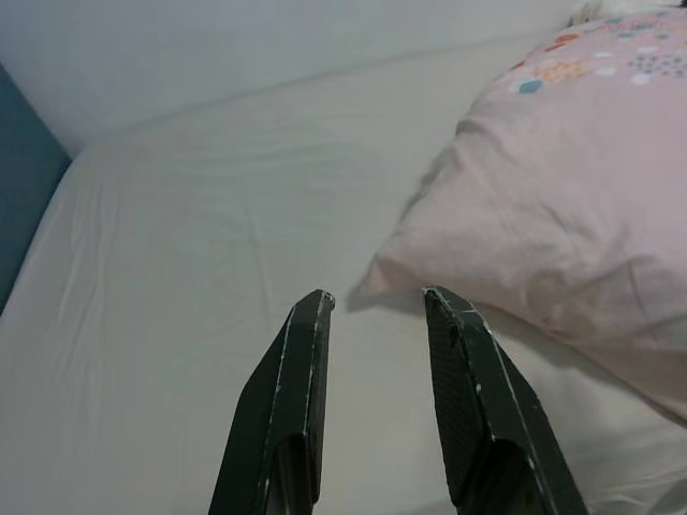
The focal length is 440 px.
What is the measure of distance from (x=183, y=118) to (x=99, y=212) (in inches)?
10.88

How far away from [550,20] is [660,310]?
0.859 metres

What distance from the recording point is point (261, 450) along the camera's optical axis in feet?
0.213

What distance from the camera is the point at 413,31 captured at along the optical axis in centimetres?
92.2

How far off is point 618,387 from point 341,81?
29.75 inches

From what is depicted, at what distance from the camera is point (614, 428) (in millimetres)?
387

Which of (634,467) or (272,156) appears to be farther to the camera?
(272,156)

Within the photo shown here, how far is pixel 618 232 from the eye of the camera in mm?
355

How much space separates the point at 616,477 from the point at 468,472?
413 mm

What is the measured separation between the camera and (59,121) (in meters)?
0.886

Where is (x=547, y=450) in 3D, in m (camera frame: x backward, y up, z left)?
(-0.065, -0.029, -0.030)

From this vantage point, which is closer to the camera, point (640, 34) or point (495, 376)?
point (495, 376)

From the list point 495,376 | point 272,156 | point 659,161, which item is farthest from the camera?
point 272,156

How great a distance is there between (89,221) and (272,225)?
13.62 inches

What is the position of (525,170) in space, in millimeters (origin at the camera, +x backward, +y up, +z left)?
(-409, 81, -166)

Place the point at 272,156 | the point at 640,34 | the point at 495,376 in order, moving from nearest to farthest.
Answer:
the point at 495,376, the point at 640,34, the point at 272,156

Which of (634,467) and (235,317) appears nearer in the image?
(634,467)

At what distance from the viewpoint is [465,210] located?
416 millimetres

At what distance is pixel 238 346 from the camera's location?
52.5 cm

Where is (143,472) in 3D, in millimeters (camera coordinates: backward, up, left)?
(-446, -220, 208)

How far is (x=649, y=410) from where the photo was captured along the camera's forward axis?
38.7cm

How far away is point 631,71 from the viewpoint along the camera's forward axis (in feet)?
1.525

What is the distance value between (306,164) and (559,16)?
67.5 cm
